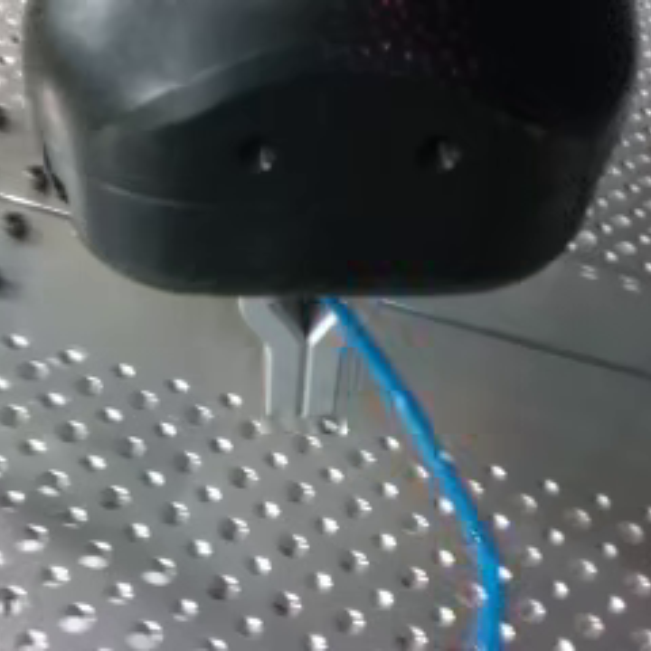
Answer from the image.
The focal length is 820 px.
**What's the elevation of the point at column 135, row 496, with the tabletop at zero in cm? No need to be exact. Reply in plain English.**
Measured up from the tabletop, the point at column 135, row 496 is at 0cm.

